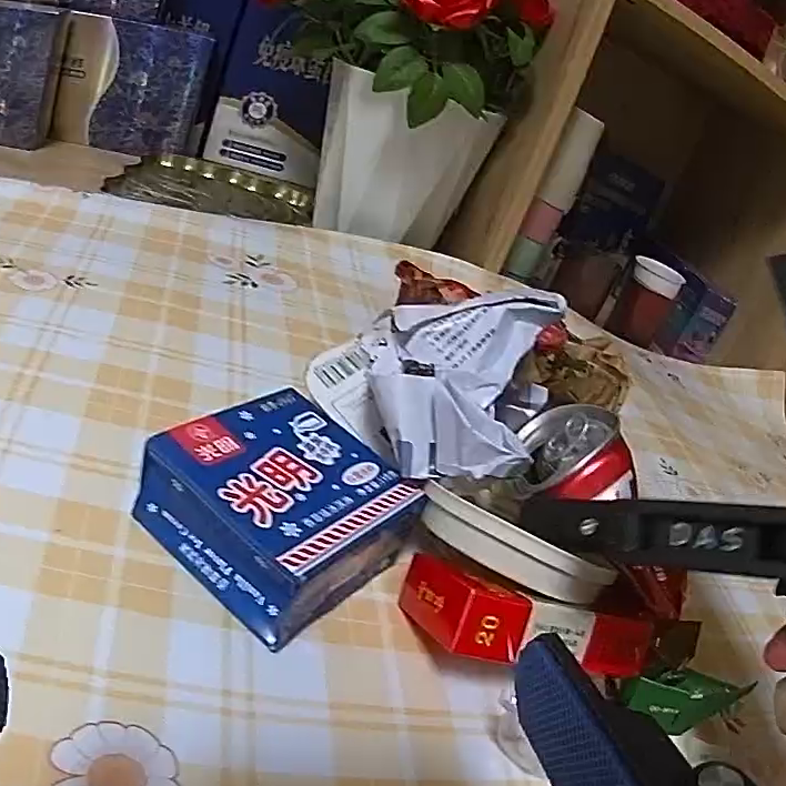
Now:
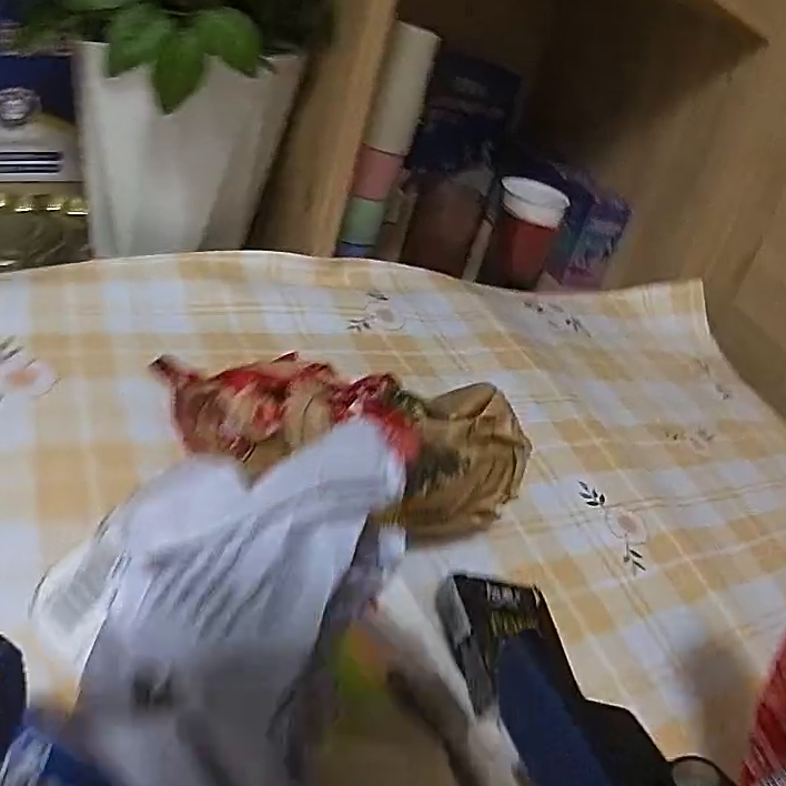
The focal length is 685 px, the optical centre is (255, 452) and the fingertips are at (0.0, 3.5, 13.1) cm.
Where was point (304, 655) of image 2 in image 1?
[501, 385]
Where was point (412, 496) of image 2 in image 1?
[555, 374]
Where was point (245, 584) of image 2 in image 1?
[477, 335]
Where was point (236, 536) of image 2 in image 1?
[473, 311]
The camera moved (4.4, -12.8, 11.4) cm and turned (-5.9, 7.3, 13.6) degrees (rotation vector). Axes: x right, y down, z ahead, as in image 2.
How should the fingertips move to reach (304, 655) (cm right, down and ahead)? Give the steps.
Same point in image 1: (501, 385)
Lens distortion: small
With the camera's turn undone = (501, 385) rotated by (5.9, -7.3, -13.6) degrees = (380, 272)
Disparity in y = 272 - 655 = -383 px
Pixels from centre = 272 - 452 = -180 px
Depth = (focal length * move down - pixels from centre * move ahead) / disparity = (685 * (-12.8) - (-180) * 11.4) / (-383) = (-8768 - (-2052)) / (-383) = -6716 / (-383) = 17.5 cm
Right of the camera: about 1.3 cm
Down from the camera: about 5.4 cm
From the fingertips = (right, down, depth) - fingertips = (1.3, 5.4, 17.5) - (0.0, 3.5, 13.1) = (1.3, 1.9, 4.4) cm
Between the fingers? no
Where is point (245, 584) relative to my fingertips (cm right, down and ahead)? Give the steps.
Same point in image 1: (477, 335)
Lens distortion: small
With the camera's turn undone = (477, 335) rotated by (5.9, -7.3, -13.6) degrees = (348, 227)
Disparity in y = 227 - 584 = -357 px
Pixels from centre = 227 - 452 = -225 px
Depth = (focal length * move down - pixels from centre * move ahead) / disparity = (685 * (-12.8) - (-225) * 11.4) / (-357) = (-8768 - (-2565)) / (-357) = -6203 / (-357) = 17.4 cm
Right of the camera = (x - centre x) * depth / focal length = (245 - 255) * 17.4 / 685 = -0.3 cm
Down from the camera = (y - centre y) * depth / focal length = (584 - 452) * 17.4 / 685 = 3.4 cm
From the fingertips = (right, down, depth) - fingertips = (-0.3, 3.4, 17.4) - (0.0, 3.5, 13.1) = (-0.3, -0.1, 4.3) cm
Between the fingers? no
